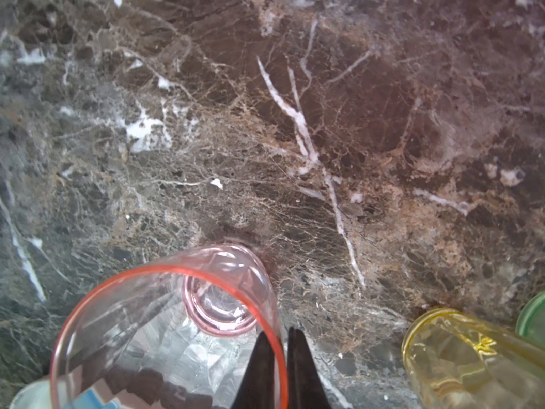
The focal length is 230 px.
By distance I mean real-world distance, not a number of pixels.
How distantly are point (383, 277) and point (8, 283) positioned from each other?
282 millimetres

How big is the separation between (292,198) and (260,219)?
0.091 feet

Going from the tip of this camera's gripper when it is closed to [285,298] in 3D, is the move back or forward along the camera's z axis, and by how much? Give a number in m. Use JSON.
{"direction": "forward", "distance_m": 0.076}

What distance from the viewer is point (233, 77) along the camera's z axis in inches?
6.51

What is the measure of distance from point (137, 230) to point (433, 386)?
0.696 ft

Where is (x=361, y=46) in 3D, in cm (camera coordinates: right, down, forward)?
(6.2, -10.2, 16.1)

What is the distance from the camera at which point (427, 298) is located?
16.4cm

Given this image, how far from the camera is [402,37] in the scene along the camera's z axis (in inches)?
6.27

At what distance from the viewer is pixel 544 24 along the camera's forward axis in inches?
6.10

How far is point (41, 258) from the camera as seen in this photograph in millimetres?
176

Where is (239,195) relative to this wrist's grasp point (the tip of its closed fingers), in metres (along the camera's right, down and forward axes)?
(-0.025, -0.059, 0.075)

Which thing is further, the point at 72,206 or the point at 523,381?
the point at 72,206

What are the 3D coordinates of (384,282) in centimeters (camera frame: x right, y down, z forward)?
(8.3, 5.4, 16.5)

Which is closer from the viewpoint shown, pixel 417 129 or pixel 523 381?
pixel 523 381

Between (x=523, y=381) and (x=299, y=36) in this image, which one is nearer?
(x=523, y=381)

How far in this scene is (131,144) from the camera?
170 millimetres

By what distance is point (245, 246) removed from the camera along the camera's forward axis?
6.64 inches

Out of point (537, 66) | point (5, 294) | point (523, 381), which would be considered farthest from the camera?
point (5, 294)

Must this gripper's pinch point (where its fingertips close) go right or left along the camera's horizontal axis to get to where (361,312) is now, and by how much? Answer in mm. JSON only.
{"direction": "right", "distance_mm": 65}

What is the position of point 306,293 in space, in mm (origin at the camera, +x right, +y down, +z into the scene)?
(25, 62, 168)

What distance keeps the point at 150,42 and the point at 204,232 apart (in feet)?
0.43

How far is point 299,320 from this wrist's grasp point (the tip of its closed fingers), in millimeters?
83

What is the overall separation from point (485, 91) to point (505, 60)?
0.02m

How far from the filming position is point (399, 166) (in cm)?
16.2

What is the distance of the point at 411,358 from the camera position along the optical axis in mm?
152

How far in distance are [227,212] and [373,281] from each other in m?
0.12

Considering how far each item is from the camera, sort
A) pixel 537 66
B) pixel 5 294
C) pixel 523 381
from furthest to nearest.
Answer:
pixel 5 294 > pixel 537 66 > pixel 523 381
